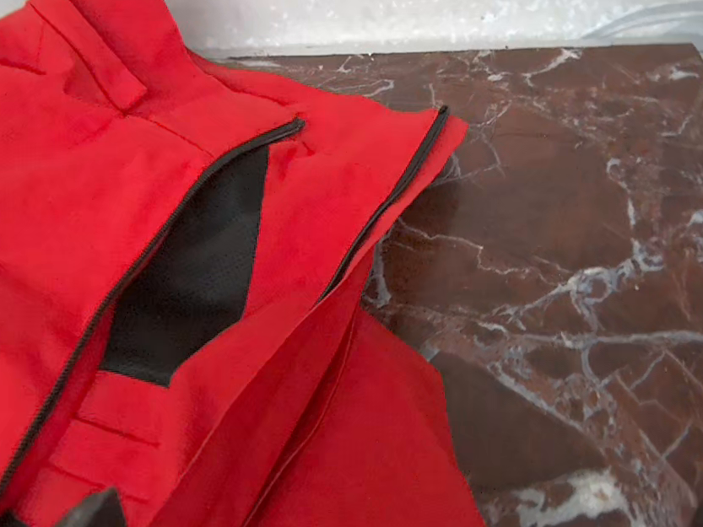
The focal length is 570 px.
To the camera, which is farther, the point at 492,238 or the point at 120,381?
the point at 492,238

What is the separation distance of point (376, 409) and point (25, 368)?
15.1cm

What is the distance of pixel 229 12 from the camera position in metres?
0.49

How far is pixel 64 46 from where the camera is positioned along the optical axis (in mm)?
349

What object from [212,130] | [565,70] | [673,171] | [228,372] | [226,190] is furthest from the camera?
[565,70]

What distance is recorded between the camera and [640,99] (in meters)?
0.41

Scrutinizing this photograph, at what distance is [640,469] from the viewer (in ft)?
0.90

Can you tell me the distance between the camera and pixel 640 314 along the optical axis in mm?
317

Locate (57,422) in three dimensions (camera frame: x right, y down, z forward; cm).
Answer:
(-11.9, 6.0, 25.4)

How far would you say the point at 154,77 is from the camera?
387mm

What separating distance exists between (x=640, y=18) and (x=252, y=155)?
37.6 cm

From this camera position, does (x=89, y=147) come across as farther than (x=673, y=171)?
No

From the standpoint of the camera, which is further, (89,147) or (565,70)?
(565,70)

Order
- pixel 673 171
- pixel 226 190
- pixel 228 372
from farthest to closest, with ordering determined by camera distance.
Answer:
pixel 673 171
pixel 226 190
pixel 228 372

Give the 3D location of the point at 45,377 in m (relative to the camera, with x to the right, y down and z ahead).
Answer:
(-0.128, 0.043, 0.261)

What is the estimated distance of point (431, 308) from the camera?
333 mm

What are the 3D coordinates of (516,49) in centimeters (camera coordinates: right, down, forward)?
(14.2, -17.1, 45.9)

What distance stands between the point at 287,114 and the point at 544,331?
0.20 meters

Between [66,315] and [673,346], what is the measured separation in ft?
1.02

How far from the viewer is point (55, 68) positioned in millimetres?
343

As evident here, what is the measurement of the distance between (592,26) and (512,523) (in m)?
0.41

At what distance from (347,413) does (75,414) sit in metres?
0.11

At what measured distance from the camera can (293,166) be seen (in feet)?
1.12
